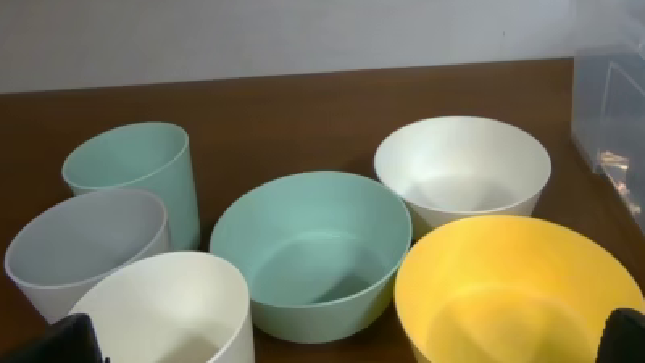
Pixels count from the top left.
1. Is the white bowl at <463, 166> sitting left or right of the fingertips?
It's right for the white bowl at <463, 166>.
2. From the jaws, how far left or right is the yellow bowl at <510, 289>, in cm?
About 9.3cm right.
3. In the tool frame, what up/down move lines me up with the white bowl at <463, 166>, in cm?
The gripper should go 12.0cm down.
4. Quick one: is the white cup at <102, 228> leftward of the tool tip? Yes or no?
Yes.
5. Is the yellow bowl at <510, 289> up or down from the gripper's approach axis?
Shift down.
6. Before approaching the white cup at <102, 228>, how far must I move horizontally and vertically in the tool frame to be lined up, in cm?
Shift 14.5cm left and 9.7cm down.
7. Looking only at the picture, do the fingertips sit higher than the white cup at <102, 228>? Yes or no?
No.
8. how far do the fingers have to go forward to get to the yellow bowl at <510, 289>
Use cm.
Still 17.6cm.
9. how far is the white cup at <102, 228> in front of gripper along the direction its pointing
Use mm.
It's 178mm.
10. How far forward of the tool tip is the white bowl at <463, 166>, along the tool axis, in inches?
Roughly 11.8in.
